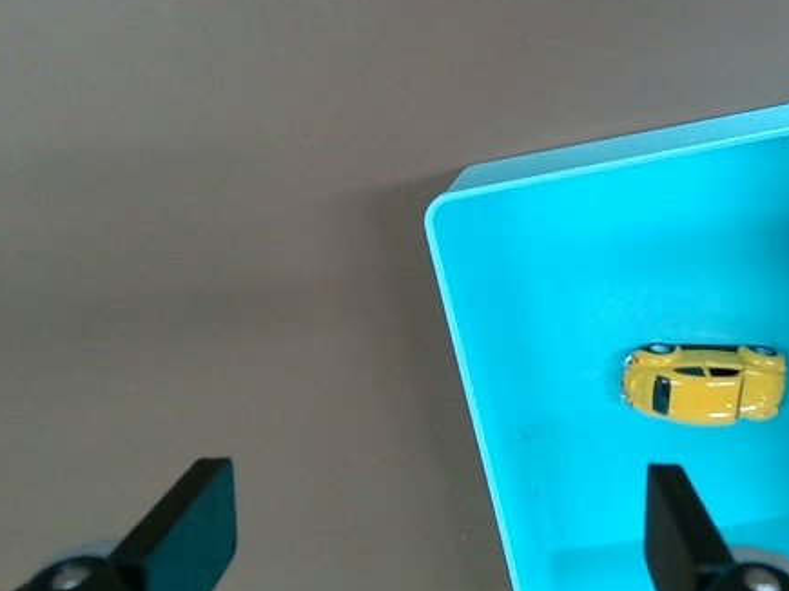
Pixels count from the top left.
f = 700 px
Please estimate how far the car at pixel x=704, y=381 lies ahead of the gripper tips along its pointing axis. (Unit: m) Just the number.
0.27
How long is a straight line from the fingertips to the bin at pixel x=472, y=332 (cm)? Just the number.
23
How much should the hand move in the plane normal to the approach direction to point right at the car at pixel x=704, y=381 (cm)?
15 right, 7 down
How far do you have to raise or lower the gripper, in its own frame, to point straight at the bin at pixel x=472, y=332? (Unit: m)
0.03 down
